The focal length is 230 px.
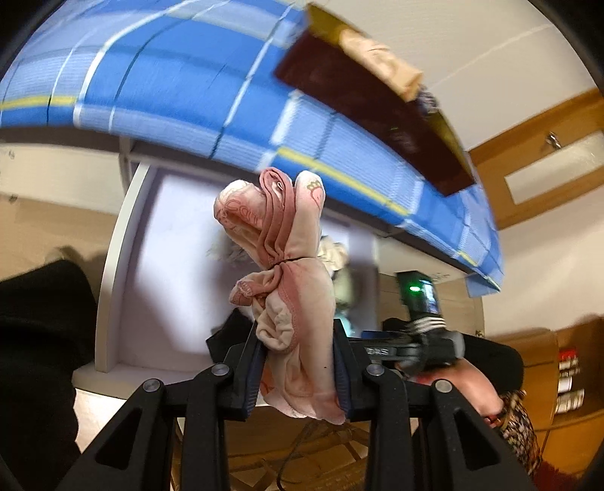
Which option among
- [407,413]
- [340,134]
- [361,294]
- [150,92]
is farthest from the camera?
[361,294]

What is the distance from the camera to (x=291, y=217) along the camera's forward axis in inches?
4.09

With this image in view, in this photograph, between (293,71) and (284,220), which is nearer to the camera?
(284,220)

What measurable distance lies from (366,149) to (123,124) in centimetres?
23.6

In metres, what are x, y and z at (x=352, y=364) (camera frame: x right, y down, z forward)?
(0.020, 0.038, 0.081)

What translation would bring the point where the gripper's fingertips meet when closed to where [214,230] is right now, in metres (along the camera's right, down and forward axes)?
(-0.159, -0.096, 0.286)

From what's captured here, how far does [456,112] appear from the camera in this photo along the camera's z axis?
1.780ft

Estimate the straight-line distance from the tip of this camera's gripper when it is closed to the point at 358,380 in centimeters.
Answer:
6.2

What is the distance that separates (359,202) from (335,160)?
0.187 ft

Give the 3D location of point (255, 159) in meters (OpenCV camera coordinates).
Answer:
(-0.038, -0.090, 0.186)

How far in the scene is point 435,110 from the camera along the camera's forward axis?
274mm

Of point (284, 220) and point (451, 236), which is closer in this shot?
point (284, 220)

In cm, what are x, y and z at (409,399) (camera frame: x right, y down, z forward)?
(3.7, 4.5, 6.1)

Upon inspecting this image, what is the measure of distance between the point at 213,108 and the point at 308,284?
0.163m

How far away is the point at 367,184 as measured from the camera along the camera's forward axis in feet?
0.750

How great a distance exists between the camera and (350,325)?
452 millimetres

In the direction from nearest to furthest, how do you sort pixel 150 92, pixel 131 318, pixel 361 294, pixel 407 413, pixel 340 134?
pixel 407 413, pixel 150 92, pixel 340 134, pixel 131 318, pixel 361 294

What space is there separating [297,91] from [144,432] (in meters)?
0.252

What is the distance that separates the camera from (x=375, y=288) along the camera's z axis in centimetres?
47.0

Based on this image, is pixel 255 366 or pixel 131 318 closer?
pixel 255 366

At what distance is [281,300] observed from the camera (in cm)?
9.7

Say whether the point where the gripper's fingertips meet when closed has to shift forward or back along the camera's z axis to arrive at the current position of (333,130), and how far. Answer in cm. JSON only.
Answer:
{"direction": "forward", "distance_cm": 6.5}

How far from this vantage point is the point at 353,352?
3.44 inches

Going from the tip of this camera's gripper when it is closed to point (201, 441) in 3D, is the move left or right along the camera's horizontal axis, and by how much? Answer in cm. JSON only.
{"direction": "left", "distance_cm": 2.6}

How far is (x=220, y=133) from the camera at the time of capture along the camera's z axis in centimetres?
16.1

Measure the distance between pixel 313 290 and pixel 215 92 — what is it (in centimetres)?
17.8

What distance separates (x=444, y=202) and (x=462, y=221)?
87 millimetres
